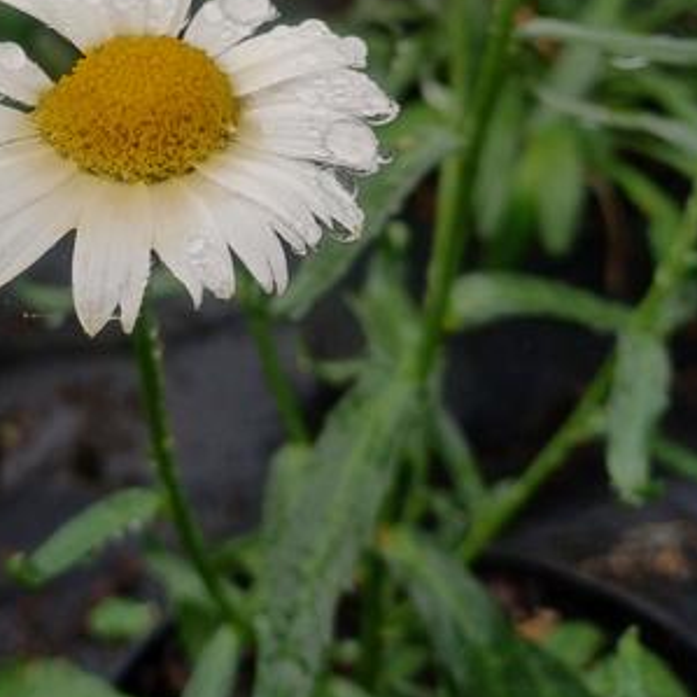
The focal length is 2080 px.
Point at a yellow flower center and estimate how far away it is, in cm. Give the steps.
Position in the image: (138, 110)
Edges: (36, 120), (234, 99)
Size in pixels = √((234 - 36)² + (120 - 99)²) = 199 px
Real size ≈ 2.7 cm
Depth = focal length · real size / size in pixels = 2080 · 2.7 / 199 = 28.2 cm
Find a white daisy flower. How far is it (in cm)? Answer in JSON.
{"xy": [145, 131], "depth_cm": 28.0}
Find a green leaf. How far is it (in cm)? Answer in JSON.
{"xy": [320, 555], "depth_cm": 33.8}
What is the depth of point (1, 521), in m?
0.565
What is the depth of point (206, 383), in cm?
63.0
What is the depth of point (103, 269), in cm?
27.0
